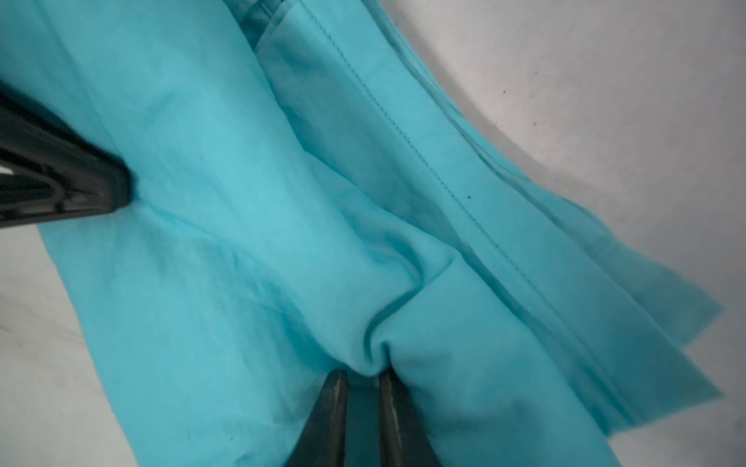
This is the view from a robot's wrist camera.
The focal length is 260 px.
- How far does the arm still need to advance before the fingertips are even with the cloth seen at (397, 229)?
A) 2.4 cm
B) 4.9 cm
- A
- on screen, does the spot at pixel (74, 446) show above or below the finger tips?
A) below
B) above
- A
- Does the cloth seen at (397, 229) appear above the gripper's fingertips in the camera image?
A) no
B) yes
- B
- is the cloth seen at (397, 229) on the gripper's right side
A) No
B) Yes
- B
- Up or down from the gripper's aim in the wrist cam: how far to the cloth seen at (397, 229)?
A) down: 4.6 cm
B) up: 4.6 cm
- B
